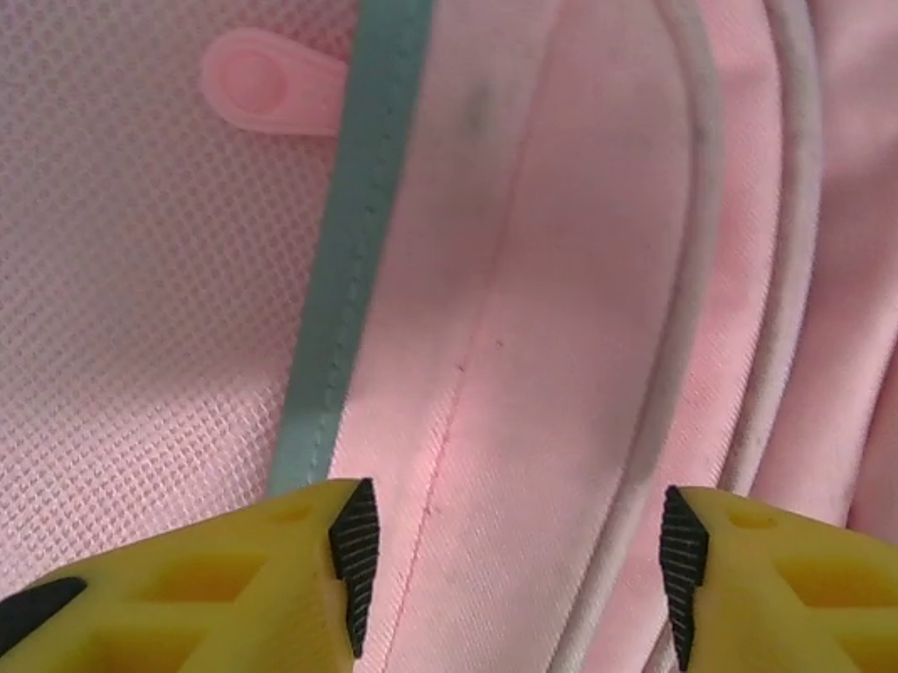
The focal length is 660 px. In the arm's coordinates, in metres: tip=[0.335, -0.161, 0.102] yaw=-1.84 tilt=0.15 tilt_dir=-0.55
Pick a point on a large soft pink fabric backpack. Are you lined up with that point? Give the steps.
Large soft pink fabric backpack: at (591, 328)
Spot straight below the gripper: (517, 461)
Offset right in the picture ~ 0.012 m
Offset up in the picture ~ 0.021 m
Picture right, in the arm's axes = (cos(yaw), sin(yaw)) = (cos(-1.84), sin(-1.84)) = (-0.266, -0.964)
Picture up, in the arm's axes = (-sin(yaw), cos(yaw)) = (0.964, -0.266)
Move = offset right * picture right + offset up * picture up = 0.012 * (-0.266, -0.964) + 0.021 * (0.964, -0.266) = (0.017, -0.017) m
New position = tip + move = (0.335, -0.161) + (0.017, -0.017) = (0.352, -0.178) m
Distance to move = sqrt(0.017**2 + (-0.017)**2) = 0.024 m
Lined up (within 0.02 m)? 0.024 >= 0.02, so no
